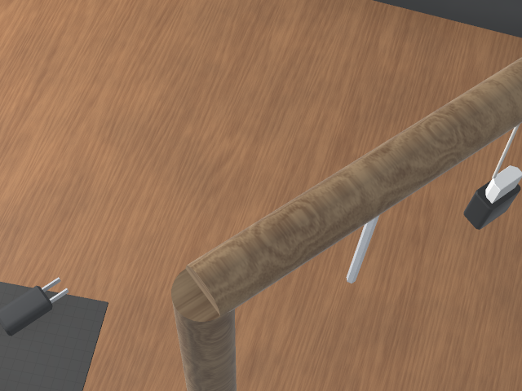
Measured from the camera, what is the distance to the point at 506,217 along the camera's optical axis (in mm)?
875

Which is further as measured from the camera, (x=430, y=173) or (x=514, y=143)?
(x=514, y=143)

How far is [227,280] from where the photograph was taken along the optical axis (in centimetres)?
35.5

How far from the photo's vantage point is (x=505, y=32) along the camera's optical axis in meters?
0.975

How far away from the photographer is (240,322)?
0.821m

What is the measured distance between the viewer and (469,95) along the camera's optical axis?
0.397 meters

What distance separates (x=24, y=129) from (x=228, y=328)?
0.587 metres

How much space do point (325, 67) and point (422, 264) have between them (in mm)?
228

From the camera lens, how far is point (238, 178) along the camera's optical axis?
0.890 m

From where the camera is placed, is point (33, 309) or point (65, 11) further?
point (65, 11)

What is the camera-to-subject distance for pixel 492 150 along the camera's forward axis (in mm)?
909

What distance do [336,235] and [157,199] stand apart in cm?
52.0

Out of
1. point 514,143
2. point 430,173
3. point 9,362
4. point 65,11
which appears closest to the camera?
point 430,173

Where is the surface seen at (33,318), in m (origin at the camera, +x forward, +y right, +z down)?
(0.807, -0.190, 0.103)

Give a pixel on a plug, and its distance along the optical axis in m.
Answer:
[493,198], 0.493 m

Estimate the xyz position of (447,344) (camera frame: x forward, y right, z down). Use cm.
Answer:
(81.4, 15.7, 12.6)

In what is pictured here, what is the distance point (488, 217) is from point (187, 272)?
203 mm

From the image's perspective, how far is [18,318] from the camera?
0.799m
